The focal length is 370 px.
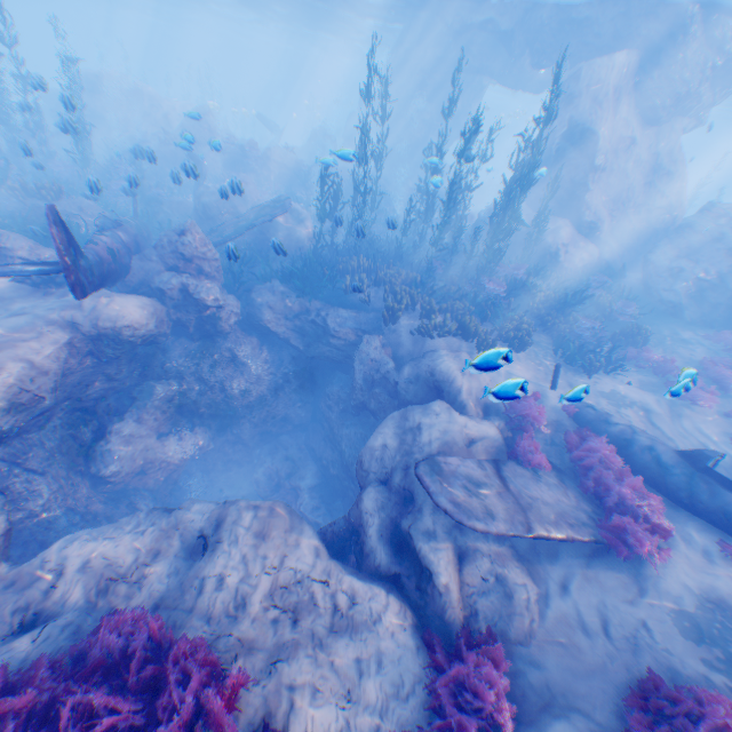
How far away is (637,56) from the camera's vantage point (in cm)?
1812

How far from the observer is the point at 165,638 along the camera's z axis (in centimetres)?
511

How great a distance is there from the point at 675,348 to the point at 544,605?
44.6 feet

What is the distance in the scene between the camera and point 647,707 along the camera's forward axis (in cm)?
473

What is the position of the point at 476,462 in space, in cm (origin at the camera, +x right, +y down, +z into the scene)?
(230, 201, 762)

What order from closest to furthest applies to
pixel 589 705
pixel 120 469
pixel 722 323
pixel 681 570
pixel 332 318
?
pixel 589 705 < pixel 681 570 < pixel 120 469 < pixel 332 318 < pixel 722 323

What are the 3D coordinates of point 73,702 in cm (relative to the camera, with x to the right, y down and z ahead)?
(-323, 372, 405)

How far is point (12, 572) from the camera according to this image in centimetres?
586

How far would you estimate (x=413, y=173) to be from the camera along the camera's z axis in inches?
1260

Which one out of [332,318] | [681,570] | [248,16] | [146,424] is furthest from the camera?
[248,16]

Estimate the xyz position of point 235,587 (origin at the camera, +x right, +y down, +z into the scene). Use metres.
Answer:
(-2.16, 3.65, 6.04)

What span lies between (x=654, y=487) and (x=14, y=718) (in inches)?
449

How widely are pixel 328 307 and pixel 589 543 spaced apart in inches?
405

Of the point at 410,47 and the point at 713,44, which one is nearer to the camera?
the point at 713,44

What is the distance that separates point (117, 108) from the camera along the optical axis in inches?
1121

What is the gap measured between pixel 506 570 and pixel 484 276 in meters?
11.2

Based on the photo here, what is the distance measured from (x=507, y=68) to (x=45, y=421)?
3244cm

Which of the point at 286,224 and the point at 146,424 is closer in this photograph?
the point at 146,424

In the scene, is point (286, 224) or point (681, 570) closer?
point (681, 570)

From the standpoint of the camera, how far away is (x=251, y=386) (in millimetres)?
13070

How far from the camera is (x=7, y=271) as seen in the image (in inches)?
302

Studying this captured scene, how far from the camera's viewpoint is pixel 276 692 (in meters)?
4.72

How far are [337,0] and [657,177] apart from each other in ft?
84.5
